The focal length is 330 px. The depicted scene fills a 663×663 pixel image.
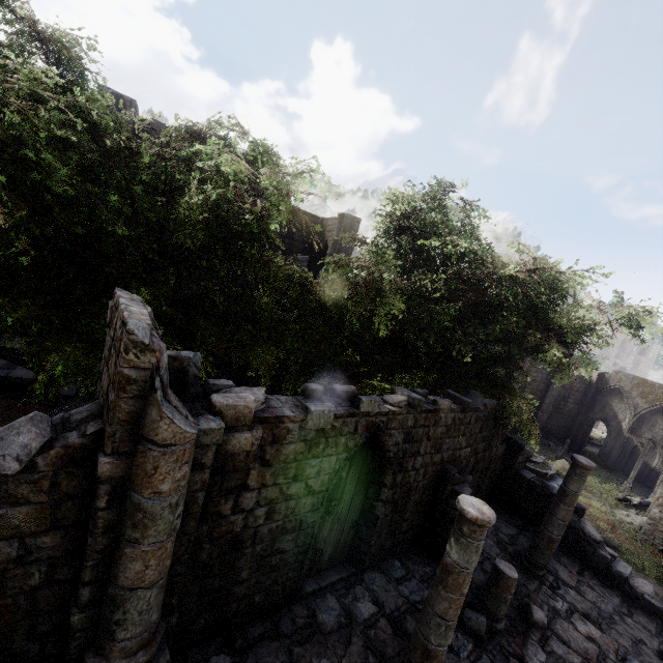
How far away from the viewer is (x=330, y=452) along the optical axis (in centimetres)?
652

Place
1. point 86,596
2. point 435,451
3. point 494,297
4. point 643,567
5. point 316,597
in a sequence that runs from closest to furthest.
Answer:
point 86,596 < point 316,597 < point 494,297 < point 435,451 < point 643,567

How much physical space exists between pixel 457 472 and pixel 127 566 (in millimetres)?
9275

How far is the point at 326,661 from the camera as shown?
6.30 metres

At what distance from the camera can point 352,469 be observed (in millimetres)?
7633

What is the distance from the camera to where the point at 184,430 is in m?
3.80

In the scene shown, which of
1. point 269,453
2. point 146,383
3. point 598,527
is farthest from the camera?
point 598,527

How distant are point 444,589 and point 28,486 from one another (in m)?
6.14

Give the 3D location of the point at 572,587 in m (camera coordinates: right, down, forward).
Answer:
(7.57, 8.05, 10.41)

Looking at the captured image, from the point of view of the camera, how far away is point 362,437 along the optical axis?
7023 millimetres

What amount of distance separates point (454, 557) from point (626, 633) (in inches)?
341

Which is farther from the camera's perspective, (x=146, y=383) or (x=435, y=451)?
(x=435, y=451)

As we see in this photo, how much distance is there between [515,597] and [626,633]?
3.19 metres

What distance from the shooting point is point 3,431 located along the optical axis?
3574 millimetres

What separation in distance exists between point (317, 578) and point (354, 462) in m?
3.00

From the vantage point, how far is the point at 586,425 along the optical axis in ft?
119

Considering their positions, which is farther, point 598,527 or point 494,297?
point 598,527

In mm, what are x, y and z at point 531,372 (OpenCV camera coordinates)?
(20918, 4270, 34594)

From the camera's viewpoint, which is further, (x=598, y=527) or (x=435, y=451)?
(x=598, y=527)

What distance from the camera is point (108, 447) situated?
3.65 meters

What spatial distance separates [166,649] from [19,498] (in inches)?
122

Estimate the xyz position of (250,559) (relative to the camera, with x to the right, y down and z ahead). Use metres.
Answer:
(-1.49, 4.19, 6.08)

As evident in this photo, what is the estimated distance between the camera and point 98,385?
440 cm
